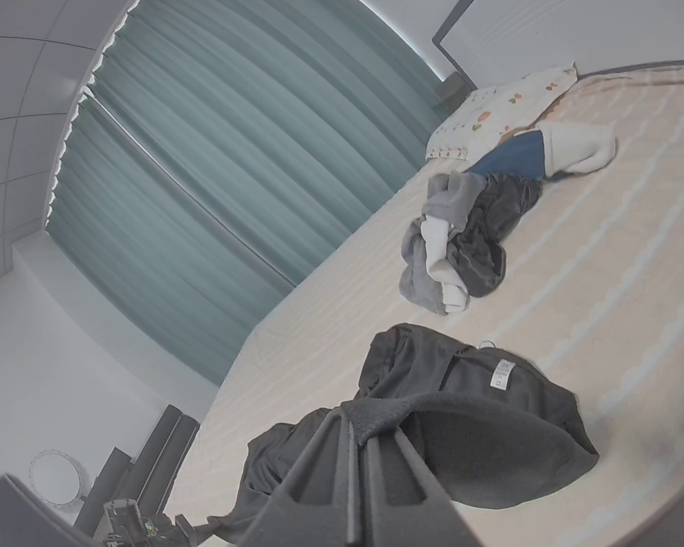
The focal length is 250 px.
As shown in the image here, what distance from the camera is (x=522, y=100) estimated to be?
54.7cm

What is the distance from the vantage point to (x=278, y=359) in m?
0.873

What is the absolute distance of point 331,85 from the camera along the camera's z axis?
4.381 feet

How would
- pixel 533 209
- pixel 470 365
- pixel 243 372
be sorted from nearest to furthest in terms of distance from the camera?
pixel 470 365, pixel 533 209, pixel 243 372

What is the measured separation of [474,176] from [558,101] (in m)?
0.525

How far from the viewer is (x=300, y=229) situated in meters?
1.744

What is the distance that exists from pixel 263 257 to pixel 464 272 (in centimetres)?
166.3

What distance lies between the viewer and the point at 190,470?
720mm

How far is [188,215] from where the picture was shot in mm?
1722

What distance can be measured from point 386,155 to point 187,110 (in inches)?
54.53

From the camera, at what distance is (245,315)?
2.094 meters

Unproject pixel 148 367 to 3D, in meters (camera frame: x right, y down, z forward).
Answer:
(-1.928, 0.915, 2.064)

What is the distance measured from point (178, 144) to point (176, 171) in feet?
0.647

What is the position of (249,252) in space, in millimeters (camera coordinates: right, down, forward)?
(-687, -154, 1831)

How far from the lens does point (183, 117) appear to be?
55.57 inches

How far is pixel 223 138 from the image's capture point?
148.3cm

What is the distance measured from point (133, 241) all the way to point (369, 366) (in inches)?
93.51

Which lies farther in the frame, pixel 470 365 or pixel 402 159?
pixel 402 159

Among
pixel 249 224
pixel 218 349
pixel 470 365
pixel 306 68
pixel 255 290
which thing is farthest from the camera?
pixel 218 349

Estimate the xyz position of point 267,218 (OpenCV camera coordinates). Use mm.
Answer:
(-521, -386, 1717)

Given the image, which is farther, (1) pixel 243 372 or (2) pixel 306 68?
(2) pixel 306 68

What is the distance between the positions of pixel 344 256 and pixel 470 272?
0.854m
